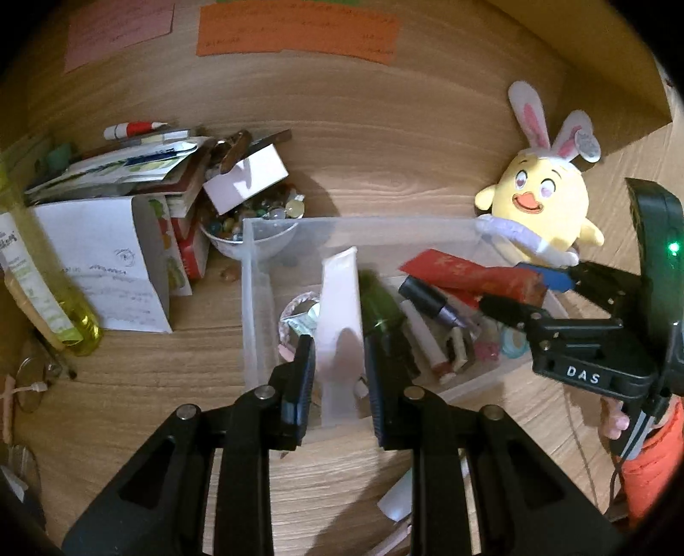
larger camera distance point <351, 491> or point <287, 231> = Point <287, 231>.
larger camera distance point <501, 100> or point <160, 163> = Point <501, 100>.
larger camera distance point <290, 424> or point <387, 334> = Point <387, 334>.
